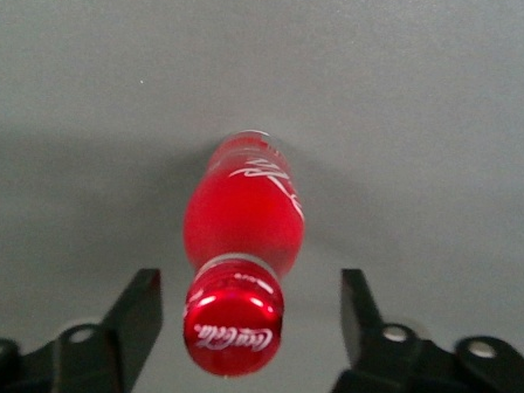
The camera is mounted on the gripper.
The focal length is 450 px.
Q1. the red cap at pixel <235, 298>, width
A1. Approximately 2.6 cm.

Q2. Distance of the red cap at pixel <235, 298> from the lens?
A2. Around 11.7 cm.

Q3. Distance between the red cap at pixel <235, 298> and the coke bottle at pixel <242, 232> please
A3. roughly 4.0 cm

